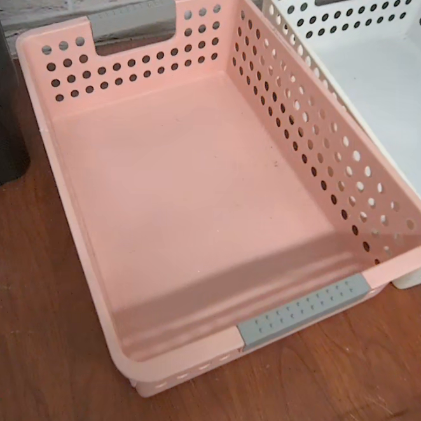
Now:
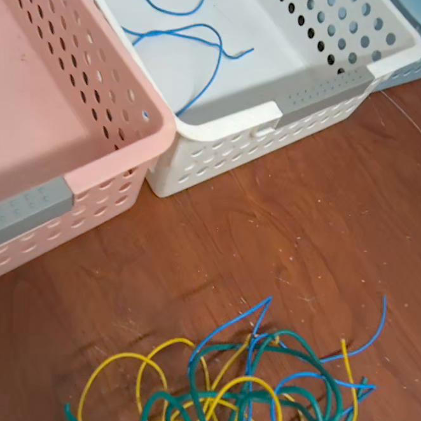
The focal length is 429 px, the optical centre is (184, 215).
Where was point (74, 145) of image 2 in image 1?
[323, 237]
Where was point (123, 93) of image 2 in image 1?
[385, 202]
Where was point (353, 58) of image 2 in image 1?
out of view
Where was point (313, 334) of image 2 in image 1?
out of view
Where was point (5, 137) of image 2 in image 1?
[268, 227]
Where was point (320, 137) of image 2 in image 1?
out of view
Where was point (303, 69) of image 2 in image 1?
out of view
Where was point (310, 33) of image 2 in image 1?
out of view
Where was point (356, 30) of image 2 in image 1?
out of view
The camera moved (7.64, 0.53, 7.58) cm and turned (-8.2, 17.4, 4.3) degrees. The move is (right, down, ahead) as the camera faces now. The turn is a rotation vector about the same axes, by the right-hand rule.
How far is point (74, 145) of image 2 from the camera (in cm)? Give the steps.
Same point in image 1: (323, 237)
Lens distortion: small
Corrected for the turn = (323, 237) rotated by (8.2, -17.4, -4.3) degrees = (187, 170)
Shift in x = 187 − 74 = 113 px
Pixels from centre = 187 − 184 = 3 px
Depth = (focal length × move right − pixels from centre × move ahead) ÷ shift = (429 × 7.64 − 3 × 7.58) ÷ 113 = (3277.56 − 22.74) ÷ 113 = 3254.82 ÷ 113 = 28.8 cm
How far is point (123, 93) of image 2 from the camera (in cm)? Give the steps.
Same point in image 1: (385, 202)
Lens distortion: small, but non-square pixels can throw off triangulation
Depth by eye ≈ 24.0 cm
